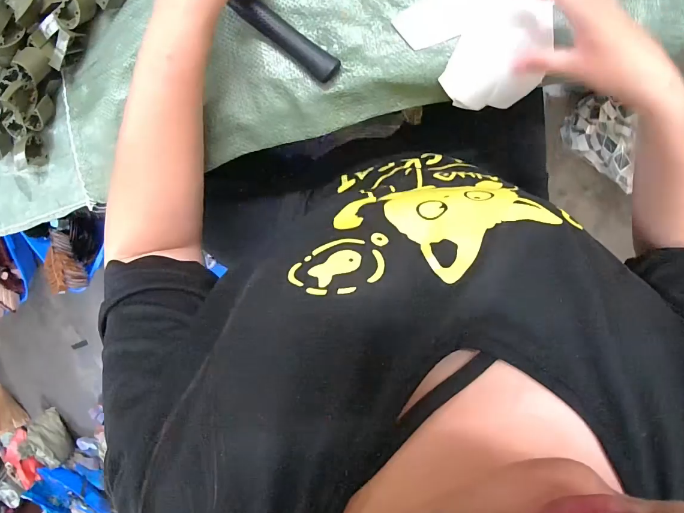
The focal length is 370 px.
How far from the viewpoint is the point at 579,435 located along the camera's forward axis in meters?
0.137

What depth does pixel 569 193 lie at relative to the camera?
1104 mm

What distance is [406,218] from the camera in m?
0.252

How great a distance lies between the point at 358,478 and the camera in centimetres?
15.7

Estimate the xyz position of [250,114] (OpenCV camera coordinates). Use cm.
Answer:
(-8.9, -13.4, 32.8)

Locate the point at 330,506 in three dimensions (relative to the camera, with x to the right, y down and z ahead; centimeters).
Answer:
(-0.8, 12.3, 15.2)

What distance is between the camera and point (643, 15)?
239mm

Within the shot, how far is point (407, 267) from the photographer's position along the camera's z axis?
0.738ft

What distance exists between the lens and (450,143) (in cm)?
51.1

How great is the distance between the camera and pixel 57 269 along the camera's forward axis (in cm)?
110.9

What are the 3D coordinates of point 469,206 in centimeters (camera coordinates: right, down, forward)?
(8.8, -3.3, 24.4)

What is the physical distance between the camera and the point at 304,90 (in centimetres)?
31.2
